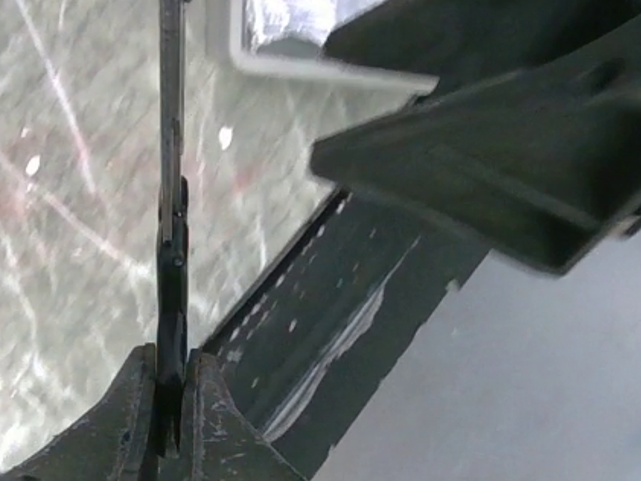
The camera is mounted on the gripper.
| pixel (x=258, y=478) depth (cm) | 7.6 |
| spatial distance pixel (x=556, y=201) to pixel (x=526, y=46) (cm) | 6.7 |
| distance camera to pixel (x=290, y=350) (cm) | 39.9 |
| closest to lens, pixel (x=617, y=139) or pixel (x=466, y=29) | pixel (x=617, y=139) |
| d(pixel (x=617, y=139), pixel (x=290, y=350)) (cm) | 25.1 |
